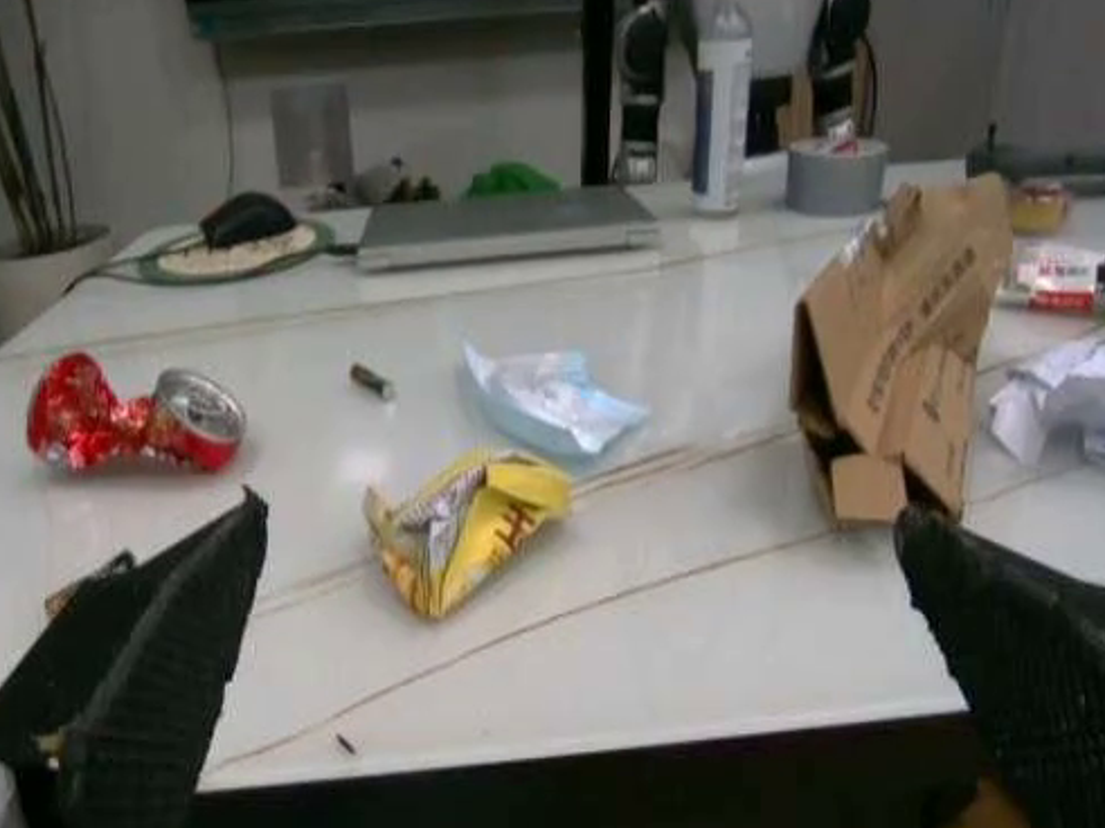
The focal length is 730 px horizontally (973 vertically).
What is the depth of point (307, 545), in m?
0.377
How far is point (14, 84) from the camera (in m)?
2.303
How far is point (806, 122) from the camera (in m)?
1.088
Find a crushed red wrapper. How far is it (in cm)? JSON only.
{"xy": [138, 412], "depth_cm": 44.7}
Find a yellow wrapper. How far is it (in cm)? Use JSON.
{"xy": [464, 525], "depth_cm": 33.5}
